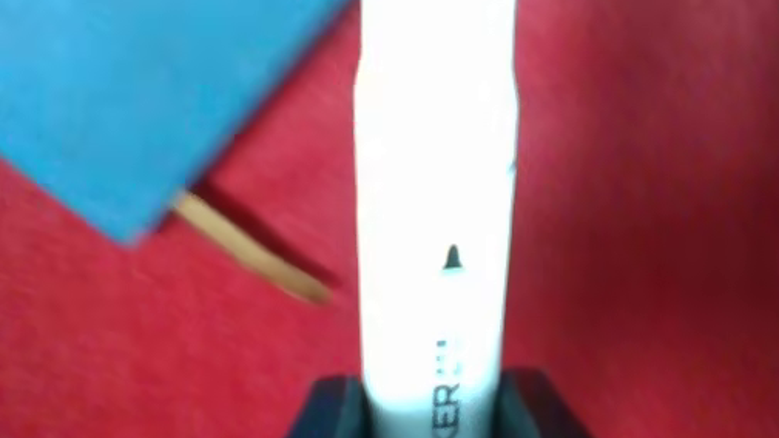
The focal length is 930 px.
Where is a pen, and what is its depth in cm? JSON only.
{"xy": [437, 145], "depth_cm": 9.0}
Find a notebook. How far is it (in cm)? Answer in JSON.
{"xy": [122, 10], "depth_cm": 19.7}
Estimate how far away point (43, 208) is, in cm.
22.4
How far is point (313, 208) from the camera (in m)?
0.228
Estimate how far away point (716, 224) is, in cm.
23.7
